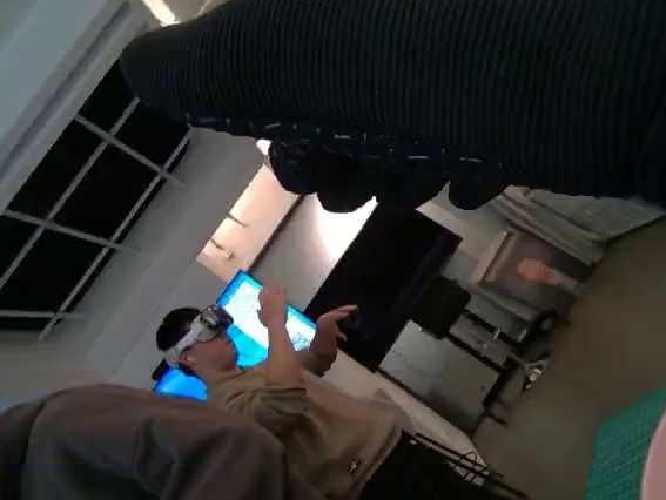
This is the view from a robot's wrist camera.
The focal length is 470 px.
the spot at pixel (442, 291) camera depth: 10.2 feet.
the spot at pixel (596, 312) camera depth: 9.2 feet.
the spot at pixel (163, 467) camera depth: 1.5 feet.
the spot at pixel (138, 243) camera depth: 11.2 feet.
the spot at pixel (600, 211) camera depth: 10.0 feet.
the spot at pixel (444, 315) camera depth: 10.1 feet.
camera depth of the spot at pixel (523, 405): 9.8 feet.
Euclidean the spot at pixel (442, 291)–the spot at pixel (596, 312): 3.0 feet.
